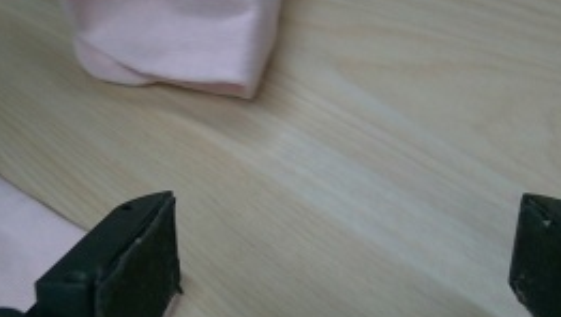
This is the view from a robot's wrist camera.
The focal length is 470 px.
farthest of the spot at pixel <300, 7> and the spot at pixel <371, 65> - The spot at pixel <300, 7>.
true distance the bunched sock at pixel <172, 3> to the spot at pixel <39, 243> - 10.6 centimeters.
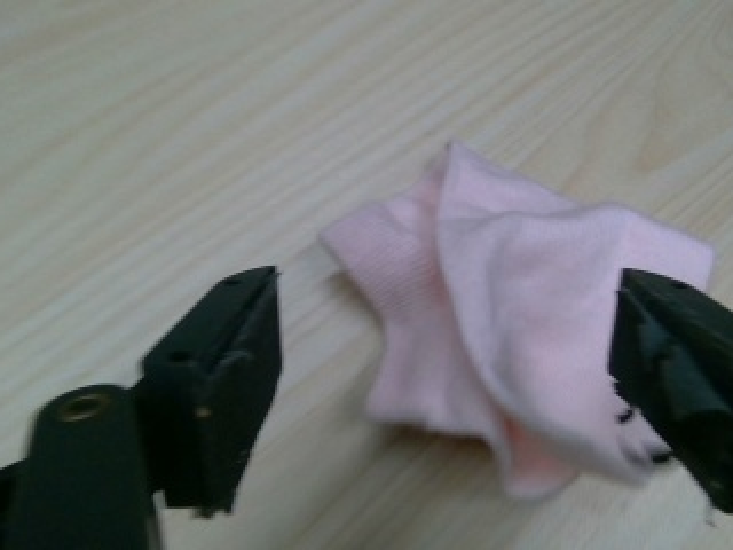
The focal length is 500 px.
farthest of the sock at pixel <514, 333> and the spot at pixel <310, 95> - The spot at pixel <310, 95>.
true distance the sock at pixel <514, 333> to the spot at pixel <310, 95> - 11.2 centimeters.
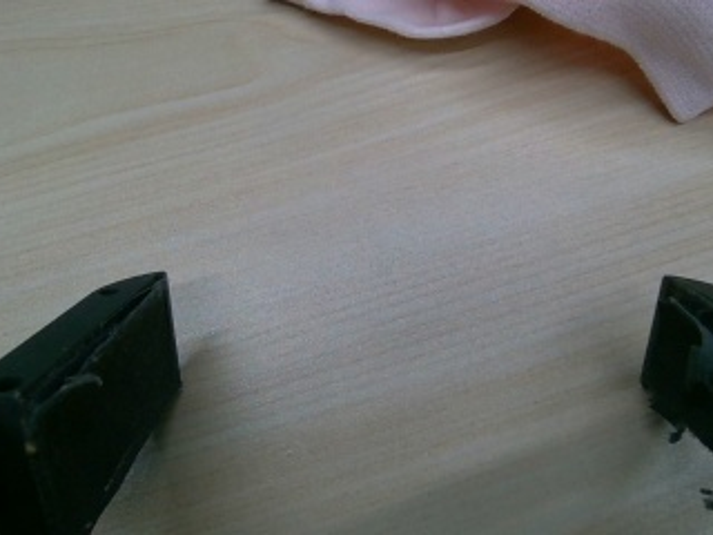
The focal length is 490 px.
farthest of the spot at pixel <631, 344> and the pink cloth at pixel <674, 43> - The pink cloth at pixel <674, 43>.
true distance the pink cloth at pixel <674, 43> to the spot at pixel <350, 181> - 9.1 centimeters.
